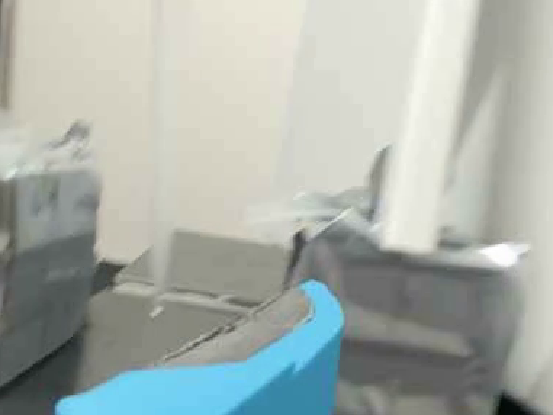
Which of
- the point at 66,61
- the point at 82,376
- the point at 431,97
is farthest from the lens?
the point at 66,61

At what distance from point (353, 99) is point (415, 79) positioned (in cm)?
18.0

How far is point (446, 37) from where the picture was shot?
264 mm

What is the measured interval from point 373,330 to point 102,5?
97.2 centimetres

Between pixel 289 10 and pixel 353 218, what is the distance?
855mm

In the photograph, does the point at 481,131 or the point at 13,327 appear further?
the point at 481,131

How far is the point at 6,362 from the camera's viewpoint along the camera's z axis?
0.313 metres

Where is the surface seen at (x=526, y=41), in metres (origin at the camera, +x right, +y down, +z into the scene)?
(0.118, -0.079, 0.316)

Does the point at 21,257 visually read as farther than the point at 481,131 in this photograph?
No

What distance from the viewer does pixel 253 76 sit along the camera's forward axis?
107.7 cm

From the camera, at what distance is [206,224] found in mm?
1126

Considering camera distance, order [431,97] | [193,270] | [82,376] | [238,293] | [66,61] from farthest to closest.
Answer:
1. [66,61]
2. [193,270]
3. [238,293]
4. [82,376]
5. [431,97]

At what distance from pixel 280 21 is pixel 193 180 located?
0.310m

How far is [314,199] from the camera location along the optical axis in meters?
0.348

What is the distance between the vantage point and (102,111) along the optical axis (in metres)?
1.109

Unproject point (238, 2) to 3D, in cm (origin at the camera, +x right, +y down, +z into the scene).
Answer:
(-6.4, -34.4, 106.6)

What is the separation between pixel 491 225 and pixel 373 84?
0.441 feet

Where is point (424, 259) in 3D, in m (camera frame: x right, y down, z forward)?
(0.061, 0.021, 0.266)

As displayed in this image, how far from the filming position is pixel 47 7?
3.630 feet

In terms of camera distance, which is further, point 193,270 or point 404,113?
point 193,270

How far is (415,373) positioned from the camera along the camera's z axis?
27.4 cm

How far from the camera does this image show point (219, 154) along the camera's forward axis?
1.106 m

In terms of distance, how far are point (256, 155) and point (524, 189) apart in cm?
80.1
